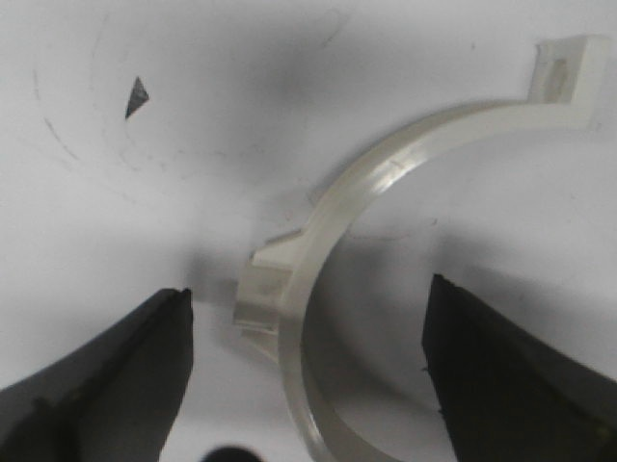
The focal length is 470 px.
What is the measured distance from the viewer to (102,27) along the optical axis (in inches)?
4.84

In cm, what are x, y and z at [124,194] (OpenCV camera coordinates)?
(-5.1, -0.4, 13.2)

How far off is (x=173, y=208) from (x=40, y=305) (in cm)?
4.9

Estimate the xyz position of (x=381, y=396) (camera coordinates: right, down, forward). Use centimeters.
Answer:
(2.2, 5.8, 14.7)

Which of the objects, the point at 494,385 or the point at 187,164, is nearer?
the point at 494,385

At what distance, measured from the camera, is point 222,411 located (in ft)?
0.483

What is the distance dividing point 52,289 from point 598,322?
0.162 meters

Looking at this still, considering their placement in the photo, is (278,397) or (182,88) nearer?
(182,88)

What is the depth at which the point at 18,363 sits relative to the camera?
0.465 ft

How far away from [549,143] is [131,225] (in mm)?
120

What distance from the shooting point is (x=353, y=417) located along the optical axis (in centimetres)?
14.9

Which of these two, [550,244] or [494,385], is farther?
[550,244]

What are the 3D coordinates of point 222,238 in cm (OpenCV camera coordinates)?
(-2.5, 0.8, 13.6)

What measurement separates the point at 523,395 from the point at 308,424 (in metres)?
0.075

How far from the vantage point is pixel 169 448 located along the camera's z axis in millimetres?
149

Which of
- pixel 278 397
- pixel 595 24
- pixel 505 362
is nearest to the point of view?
pixel 505 362

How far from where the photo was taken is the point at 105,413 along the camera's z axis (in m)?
0.074

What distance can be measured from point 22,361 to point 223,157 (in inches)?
3.40

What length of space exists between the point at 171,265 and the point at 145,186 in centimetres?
2.4

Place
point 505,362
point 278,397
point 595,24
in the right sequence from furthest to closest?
point 278,397, point 595,24, point 505,362

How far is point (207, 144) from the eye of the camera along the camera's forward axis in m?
0.130

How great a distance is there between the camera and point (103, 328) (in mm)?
140

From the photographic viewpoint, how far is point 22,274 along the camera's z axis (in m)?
0.136
